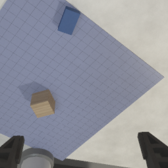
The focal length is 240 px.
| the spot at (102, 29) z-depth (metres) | 0.425 |
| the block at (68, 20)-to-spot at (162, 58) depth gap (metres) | 0.079 |
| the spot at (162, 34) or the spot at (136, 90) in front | spot at (162, 34) |
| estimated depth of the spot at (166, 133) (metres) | 0.619 |
